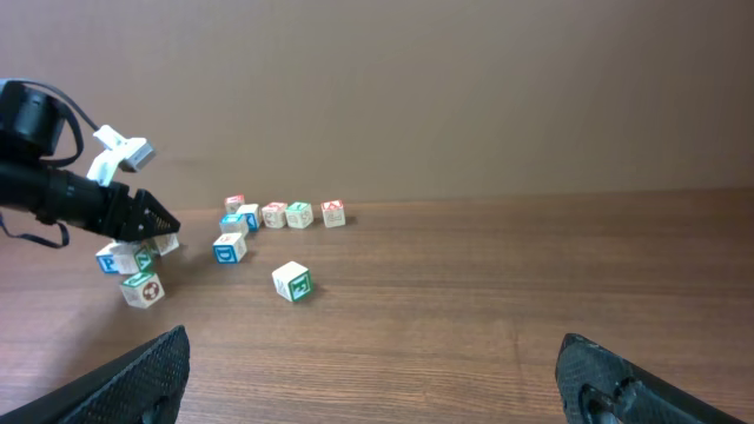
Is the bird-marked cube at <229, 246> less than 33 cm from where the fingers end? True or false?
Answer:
false
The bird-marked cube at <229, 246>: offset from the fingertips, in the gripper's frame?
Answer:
left by 19.2 cm, down by 18.0 cm and forward by 36.4 cm
